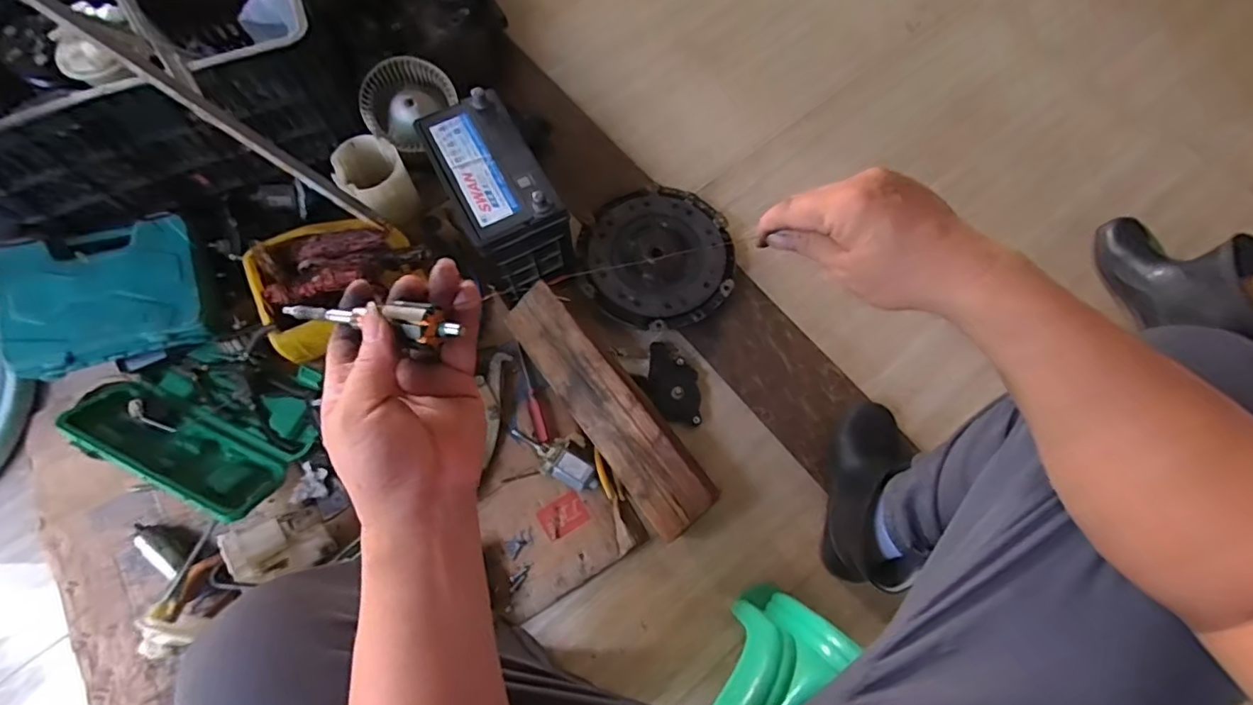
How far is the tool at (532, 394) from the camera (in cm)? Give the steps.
Edges: (519, 346), (544, 443)
Physical span parallel to the image plane ≈ 14.4 cm
Span in the image = √((544 - 519)² + (443 - 346)²) = 100 px
Focal length ≈ 560 px
Distance from the camera = focal length · physical span / span in the image = 560 · 14.4 / 100 = 80.6 cm
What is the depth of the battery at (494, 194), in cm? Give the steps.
Edges: (450, 106), (546, 279)
Physical span parallel to the image plane ≈ 28.4 cm
Span in the image = √((546 - 450)² + (279 - 106)²) = 198 px
Distance from the camera = focal length · physical span / span in the image = 560 · 28.4 / 198 = 80.3 cm
